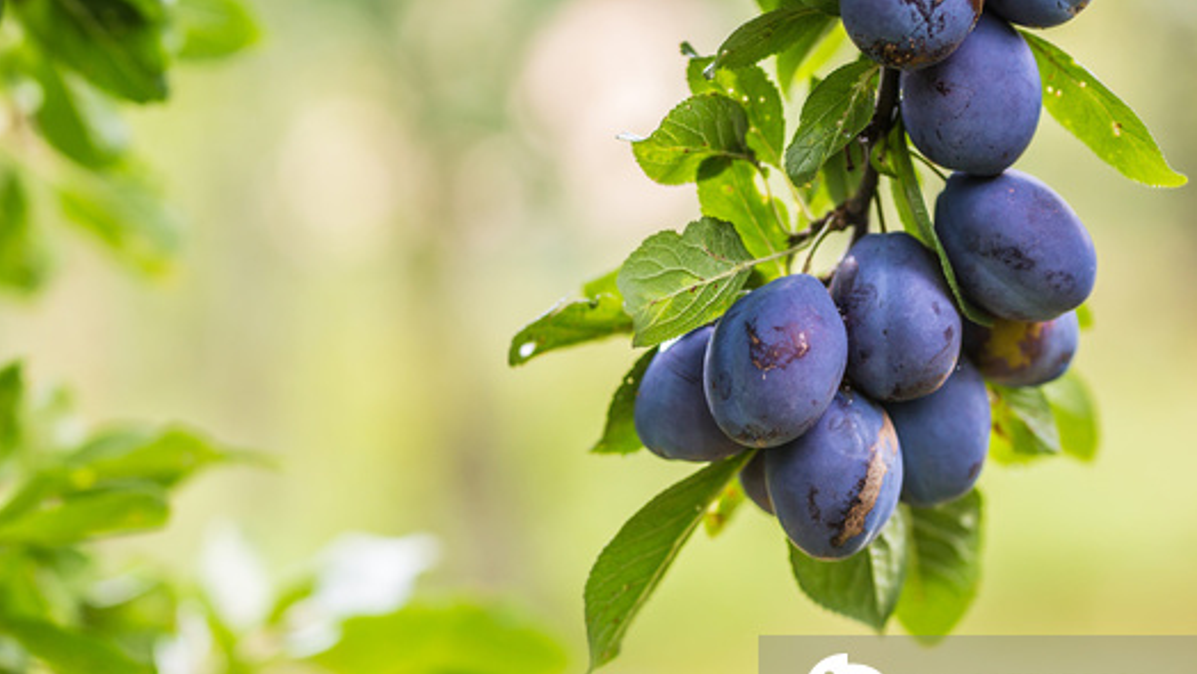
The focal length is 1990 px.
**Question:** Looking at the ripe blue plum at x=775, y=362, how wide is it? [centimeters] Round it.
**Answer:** Around 4 centimeters.

